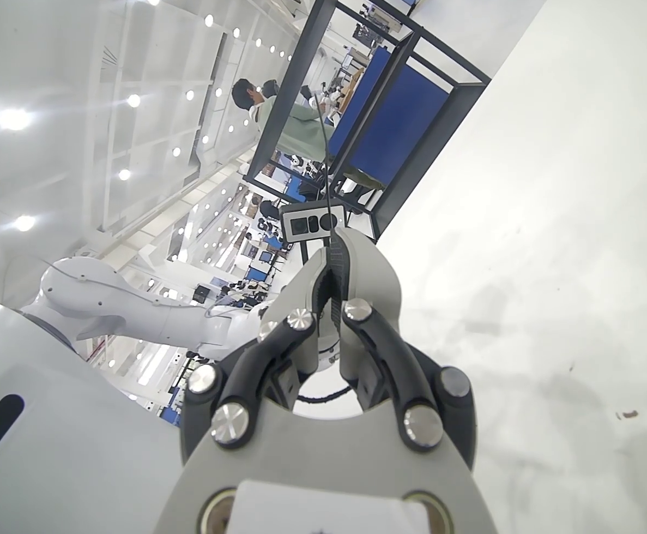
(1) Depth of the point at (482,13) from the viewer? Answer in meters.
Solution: 2.267
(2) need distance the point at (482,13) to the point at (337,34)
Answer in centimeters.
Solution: 329.9
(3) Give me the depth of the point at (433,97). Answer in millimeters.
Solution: 1275
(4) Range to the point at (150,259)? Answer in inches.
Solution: 195.9
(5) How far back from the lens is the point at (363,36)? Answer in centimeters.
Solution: 435.0
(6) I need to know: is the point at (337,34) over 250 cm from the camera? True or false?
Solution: true
